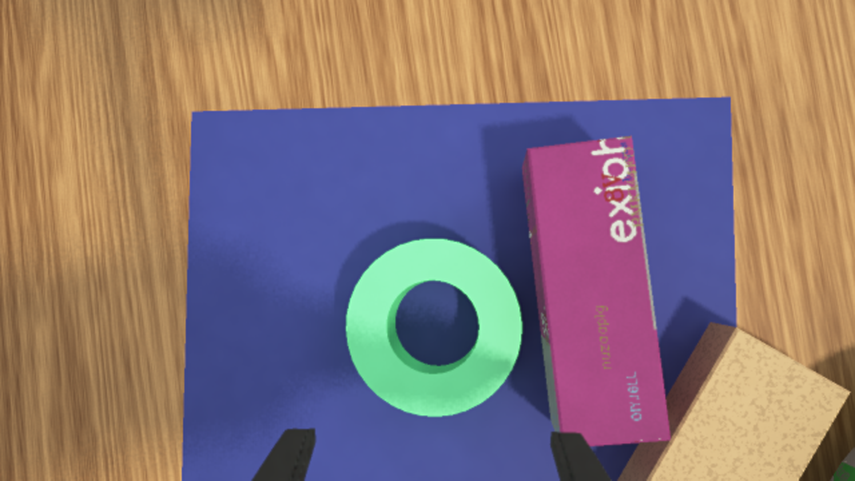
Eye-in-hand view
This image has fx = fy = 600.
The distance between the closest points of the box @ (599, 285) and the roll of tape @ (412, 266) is 0.007 m.
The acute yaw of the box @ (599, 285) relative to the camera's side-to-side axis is 84°.
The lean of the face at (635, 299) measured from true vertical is 90°.
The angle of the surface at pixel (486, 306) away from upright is 90°.
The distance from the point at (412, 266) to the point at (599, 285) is 0.063 m.
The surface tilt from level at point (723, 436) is 0°.
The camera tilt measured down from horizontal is 83°.
